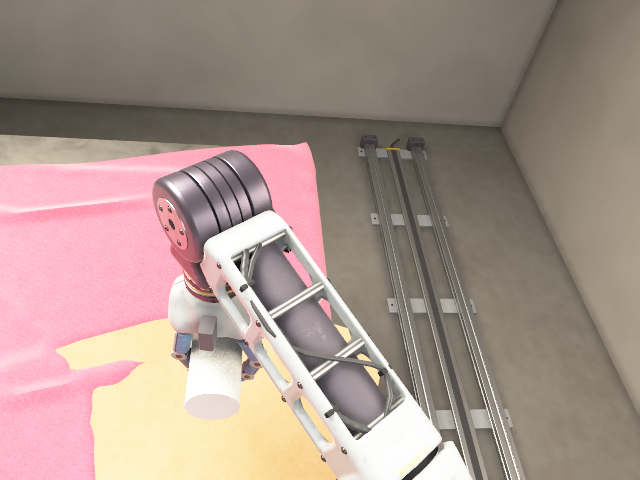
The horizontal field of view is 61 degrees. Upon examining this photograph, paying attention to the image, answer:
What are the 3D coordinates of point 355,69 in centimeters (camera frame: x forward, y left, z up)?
(242.4, -15.7, 75.4)

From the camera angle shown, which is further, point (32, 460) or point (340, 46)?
point (340, 46)

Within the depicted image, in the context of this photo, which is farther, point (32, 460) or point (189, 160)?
point (189, 160)

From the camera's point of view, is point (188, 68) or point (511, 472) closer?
point (511, 472)

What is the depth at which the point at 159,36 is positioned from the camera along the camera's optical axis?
2237mm

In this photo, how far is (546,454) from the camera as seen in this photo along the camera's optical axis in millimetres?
1622

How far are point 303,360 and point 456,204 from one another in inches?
78.97

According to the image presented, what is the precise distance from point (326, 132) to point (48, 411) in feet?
6.333

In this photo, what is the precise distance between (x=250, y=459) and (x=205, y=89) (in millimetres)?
1971

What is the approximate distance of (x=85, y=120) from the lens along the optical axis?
235.7 cm

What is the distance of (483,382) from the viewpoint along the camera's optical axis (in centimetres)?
171.0

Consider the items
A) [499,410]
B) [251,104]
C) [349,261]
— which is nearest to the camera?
[499,410]

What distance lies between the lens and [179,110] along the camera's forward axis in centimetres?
248.8

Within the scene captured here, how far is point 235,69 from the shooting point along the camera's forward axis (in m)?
2.377

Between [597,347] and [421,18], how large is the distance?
1448 millimetres

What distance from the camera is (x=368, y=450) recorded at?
371 millimetres

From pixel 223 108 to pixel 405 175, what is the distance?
89.2cm

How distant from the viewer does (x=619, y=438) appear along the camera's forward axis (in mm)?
1687

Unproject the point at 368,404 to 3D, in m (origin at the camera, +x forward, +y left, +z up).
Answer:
(0.395, -0.035, -0.119)

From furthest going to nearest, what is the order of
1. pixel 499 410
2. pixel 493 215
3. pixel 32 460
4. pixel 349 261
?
pixel 493 215 → pixel 349 261 → pixel 499 410 → pixel 32 460

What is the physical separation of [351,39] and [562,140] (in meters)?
0.960

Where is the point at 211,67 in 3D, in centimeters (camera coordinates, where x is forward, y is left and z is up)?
(236.0, 46.8, 74.3)

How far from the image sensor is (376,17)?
2.250m
